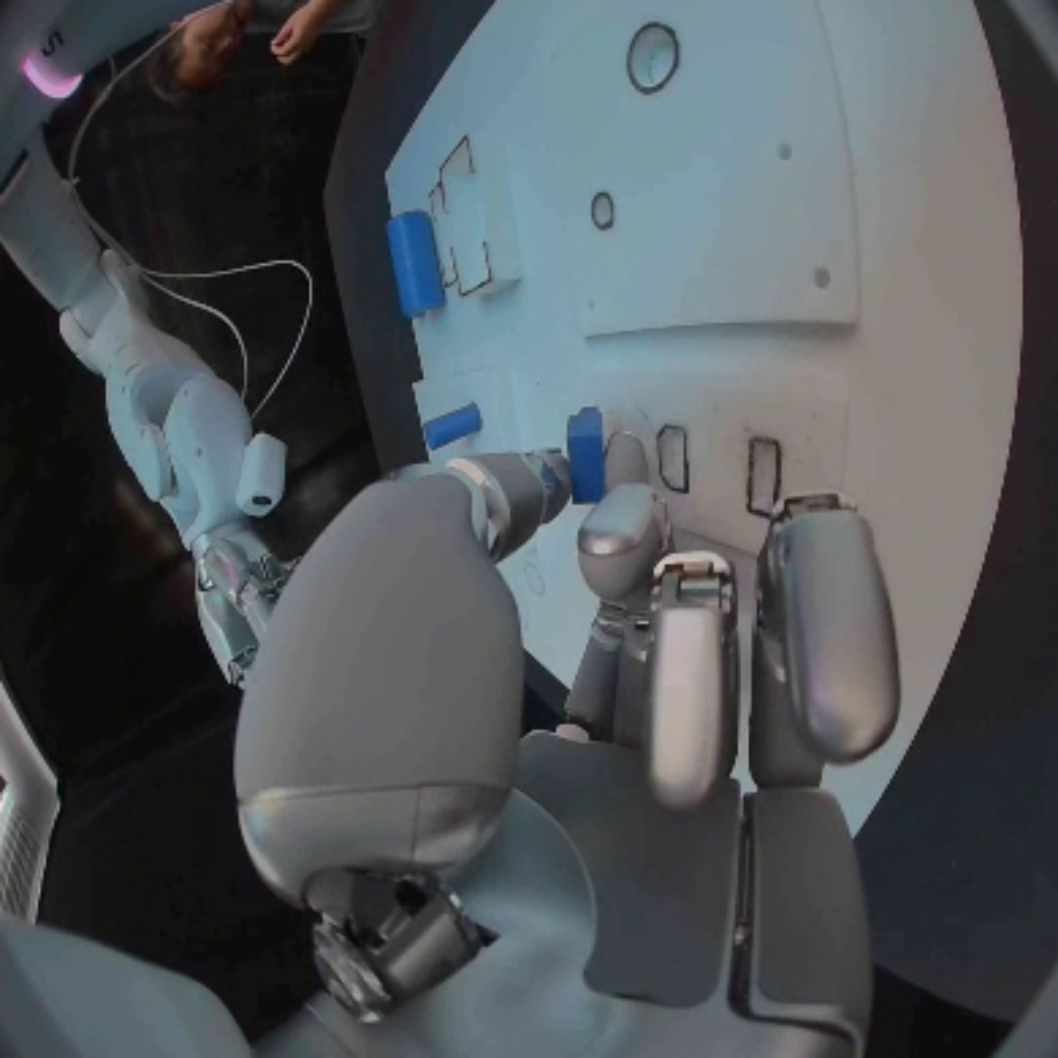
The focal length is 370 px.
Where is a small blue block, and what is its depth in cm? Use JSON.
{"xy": [410, 237], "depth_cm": 21.4}
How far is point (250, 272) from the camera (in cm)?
67.7
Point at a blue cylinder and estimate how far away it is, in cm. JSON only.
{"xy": [465, 421], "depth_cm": 23.2}
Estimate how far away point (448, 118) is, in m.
0.175
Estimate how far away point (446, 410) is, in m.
0.275
